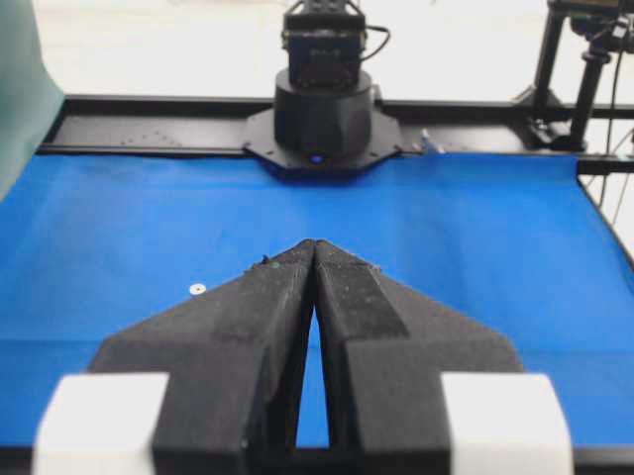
What distance separates pixel (260, 214) from the camera? Answer in a sentence.
Answer:
The image puts pixel (260, 214) at a depth of 64.9 centimeters.
How far would I have to move to get from pixel (142, 231) to pixel (275, 173) in a straight line? Tell me briefly.
Answer:
Straight-line distance, pixel (142, 231) to pixel (275, 173): 17.0 centimeters.
Ranking pixel (275, 173) and pixel (580, 120) by distance from the camera, which comes out farther? Answer in a sentence.
Answer:
Between pixel (275, 173) and pixel (580, 120), the one lying at greater depth is pixel (580, 120).
30 centimeters — is pixel (35, 41) closer than that to the camera? (Y/N)
Answer:
N.
